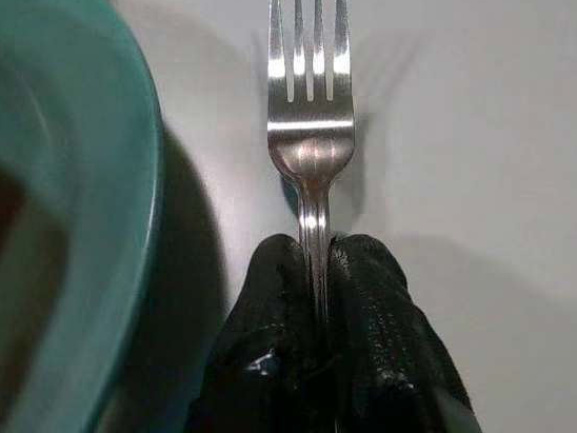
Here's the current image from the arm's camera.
> Along the viewing direction, how far away is the point at 574,254? Round it.
roughly 10 centimeters
> How far into the scene is the point at 256,89, counting from the camera? Round it.
roughly 13 centimeters
> Point to the fork. Write null for anything that's not in the picture.
312,118
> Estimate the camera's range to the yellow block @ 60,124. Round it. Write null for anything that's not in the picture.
null
